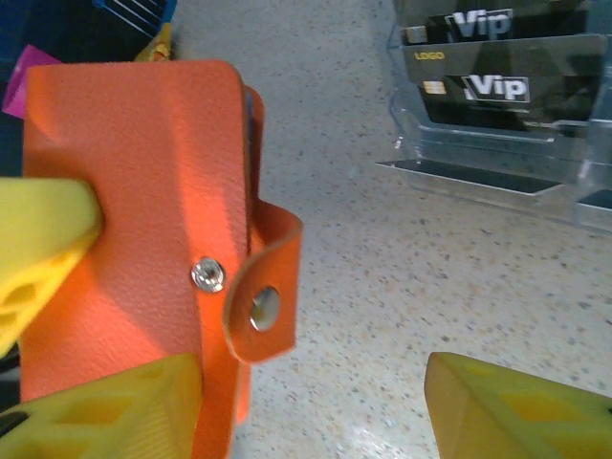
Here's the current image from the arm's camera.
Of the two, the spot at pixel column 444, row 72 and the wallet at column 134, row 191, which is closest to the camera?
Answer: The wallet at column 134, row 191.
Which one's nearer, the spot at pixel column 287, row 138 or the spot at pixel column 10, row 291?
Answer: The spot at pixel column 10, row 291.
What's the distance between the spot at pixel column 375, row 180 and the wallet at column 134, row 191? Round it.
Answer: 21 cm.
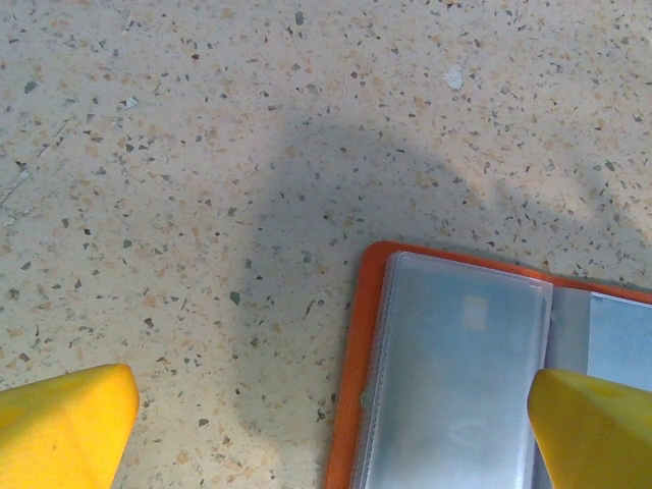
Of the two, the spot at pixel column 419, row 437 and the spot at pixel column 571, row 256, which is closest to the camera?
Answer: The spot at pixel column 419, row 437.
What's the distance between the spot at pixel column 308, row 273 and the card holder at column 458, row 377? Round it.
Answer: 6 cm.
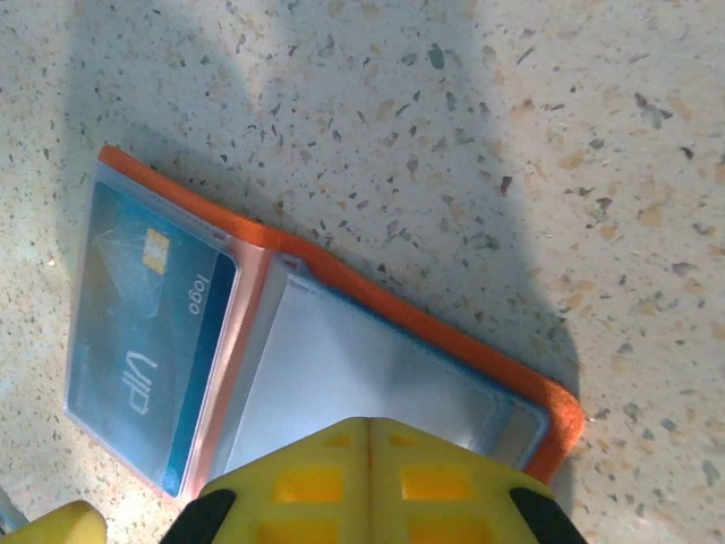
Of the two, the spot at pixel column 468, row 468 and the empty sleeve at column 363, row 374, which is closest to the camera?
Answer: The spot at pixel column 468, row 468.
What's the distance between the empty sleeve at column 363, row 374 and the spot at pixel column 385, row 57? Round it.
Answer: 7 cm.
